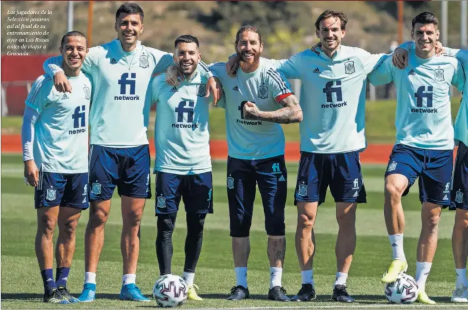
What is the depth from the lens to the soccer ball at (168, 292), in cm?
1481.2
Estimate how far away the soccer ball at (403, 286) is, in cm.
1523.4
